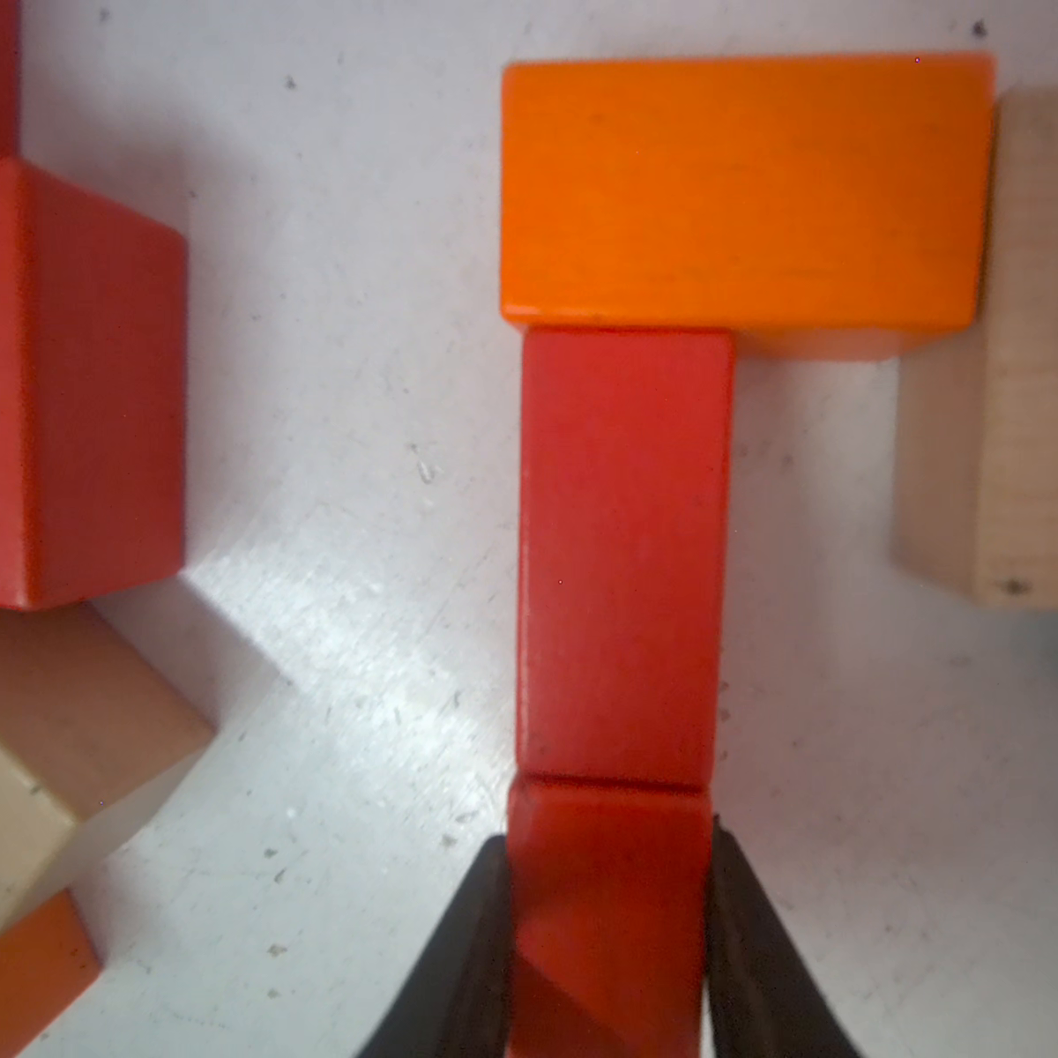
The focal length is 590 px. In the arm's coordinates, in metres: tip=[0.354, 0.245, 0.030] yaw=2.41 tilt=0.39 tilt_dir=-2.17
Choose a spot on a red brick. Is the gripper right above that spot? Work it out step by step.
Red brick: pixel (613, 915)
Going straight down, the gripper lands at: (620, 866)
Offset right in the image ≈ -0.001 m
Offset up in the image ≈ 0.002 m
Image right, in the arm's axes = (cos(yaw), sin(yaw)) = (cos(2.41), sin(2.41)) = (-0.744, 0.668)
Image up, in the arm's axes = (-sin(yaw), cos(yaw)) = (-0.668, -0.744)
Move = offset right * image right + offset up * image up = -0.001 * (-0.744, 0.668) + 0.002 * (-0.668, -0.744) = (-0.001, -0.002) m
Goal = tip + move = (0.354, 0.245) + (-0.001, -0.002) = (0.353, 0.243) m
Distance to move = sqrt((-0.001)^2 + (-0.002)^2) = 0.002 m
Lined up (within 0.02 m)? 0.002 < 0.02, so yes
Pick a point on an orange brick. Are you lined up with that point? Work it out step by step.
Orange brick: pixel (739, 184)
Going straight down, the gripper lands at: (620, 866)
Offset right in the image ≈ 0.015 m
Offset up in the image ≈ 0.091 m
Image right, in the arm's axes = (cos(yaw), sin(yaw)) = (cos(2.41), sin(2.41)) = (-0.744, 0.668)
Image up, in the arm's axes = (-sin(yaw), cos(yaw)) = (-0.668, -0.744)
Move = offset right * image right + offset up * image up = 0.015 * (-0.744, 0.668) + 0.091 * (-0.668, -0.744) = (-0.072, -0.058) m
Goal = tip + move = (0.354, 0.245) + (-0.072, -0.058) = (0.282, 0.187) m
Distance to move = sqrt((-0.072)^2 + (-0.058)^2) = 0.092 m
Lined up (within 0.02 m)? 0.092 >= 0.02, so no
